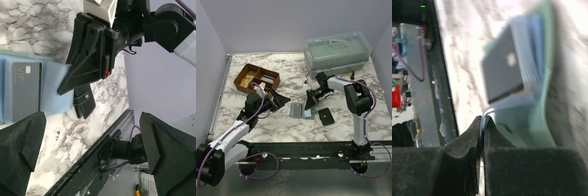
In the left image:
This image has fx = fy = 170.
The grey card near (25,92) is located 15.5 cm from the end effector's fingertips.
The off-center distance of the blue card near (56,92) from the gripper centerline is 6.6 cm left.
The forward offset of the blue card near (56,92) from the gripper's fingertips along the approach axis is 10.7 cm.
